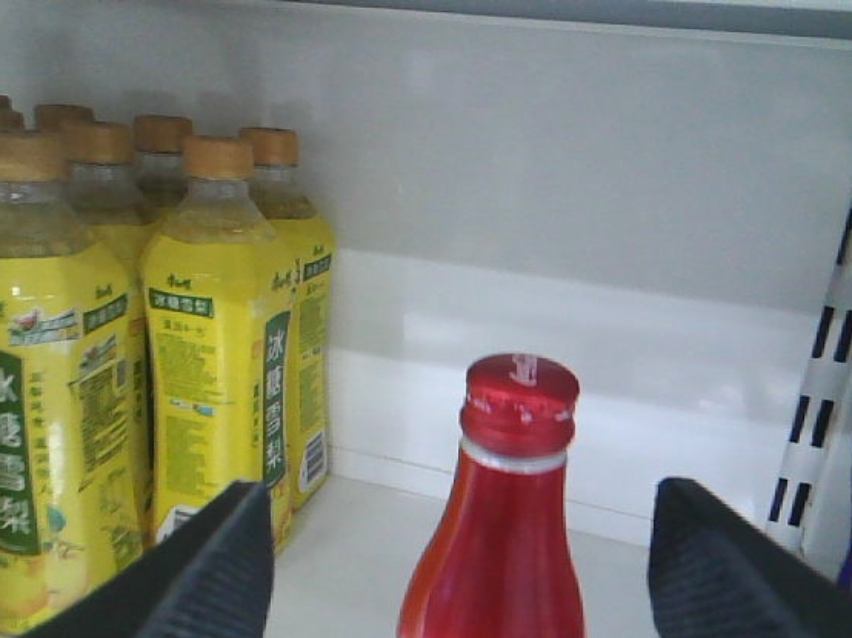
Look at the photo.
Prompt: How far in front of the end effector tip, along its axis, is the cap at column 519, row 406?
Response: Around 56 mm to go.

Prompt: How should I move, left or right, to get my gripper in line with the cap at column 519, row 406?
Response: Should be right.

